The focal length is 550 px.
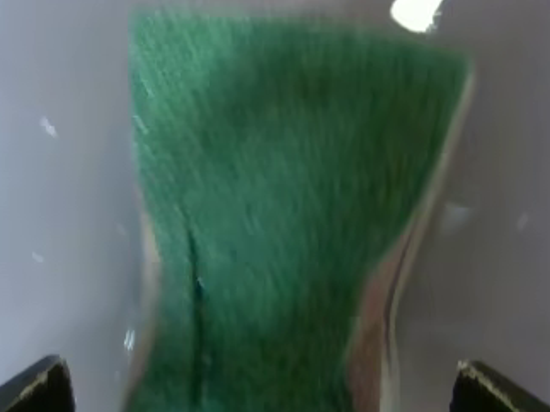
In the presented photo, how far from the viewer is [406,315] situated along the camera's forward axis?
11.6cm

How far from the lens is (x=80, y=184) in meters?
0.117

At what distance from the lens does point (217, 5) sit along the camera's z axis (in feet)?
0.355

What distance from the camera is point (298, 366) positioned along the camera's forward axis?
9.9 centimetres

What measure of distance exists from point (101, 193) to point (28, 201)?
1.7cm

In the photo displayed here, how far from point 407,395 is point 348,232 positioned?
4.3 cm

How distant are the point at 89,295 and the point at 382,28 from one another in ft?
0.273

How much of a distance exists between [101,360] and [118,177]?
0.041 meters

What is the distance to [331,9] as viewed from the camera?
106 millimetres

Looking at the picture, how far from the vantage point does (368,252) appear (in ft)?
0.328

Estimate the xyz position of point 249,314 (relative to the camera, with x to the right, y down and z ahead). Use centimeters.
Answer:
(-0.5, 1.9, 9.8)

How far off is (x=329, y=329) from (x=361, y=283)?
0.033ft

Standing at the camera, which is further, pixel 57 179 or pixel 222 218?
pixel 57 179

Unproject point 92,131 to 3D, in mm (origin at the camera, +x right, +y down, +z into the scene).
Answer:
(-38, -16, 115)

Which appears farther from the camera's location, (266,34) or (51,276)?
(51,276)

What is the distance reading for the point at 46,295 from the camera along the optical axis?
0.122m

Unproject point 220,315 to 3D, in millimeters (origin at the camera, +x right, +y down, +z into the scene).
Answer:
(-10, 19, 98)

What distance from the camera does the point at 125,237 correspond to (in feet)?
0.387

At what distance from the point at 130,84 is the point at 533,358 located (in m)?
0.100

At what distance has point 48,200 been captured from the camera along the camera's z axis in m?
0.118
